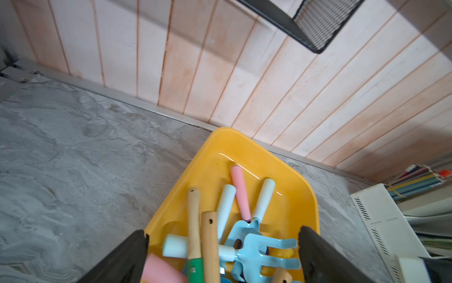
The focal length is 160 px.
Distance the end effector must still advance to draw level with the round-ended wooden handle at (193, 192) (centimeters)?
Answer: 12.2 centimeters
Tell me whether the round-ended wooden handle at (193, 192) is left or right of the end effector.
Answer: left
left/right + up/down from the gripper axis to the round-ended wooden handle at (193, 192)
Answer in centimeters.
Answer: 4.3 centimeters left, 8.1 centimeters down
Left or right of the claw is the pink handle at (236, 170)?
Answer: right
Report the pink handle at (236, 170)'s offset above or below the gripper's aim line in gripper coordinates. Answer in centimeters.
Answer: 10.3 centimeters down
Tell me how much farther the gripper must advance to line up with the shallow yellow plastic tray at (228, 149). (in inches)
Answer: 9.7 inches
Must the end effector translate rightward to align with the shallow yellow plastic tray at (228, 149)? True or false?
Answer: true
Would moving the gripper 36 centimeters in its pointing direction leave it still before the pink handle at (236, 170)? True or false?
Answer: false
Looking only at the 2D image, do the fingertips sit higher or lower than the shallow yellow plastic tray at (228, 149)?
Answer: lower
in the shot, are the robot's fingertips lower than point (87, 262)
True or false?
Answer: false
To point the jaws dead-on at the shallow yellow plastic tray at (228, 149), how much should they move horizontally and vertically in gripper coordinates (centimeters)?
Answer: 1.4 centimeters right, 8.0 centimeters down
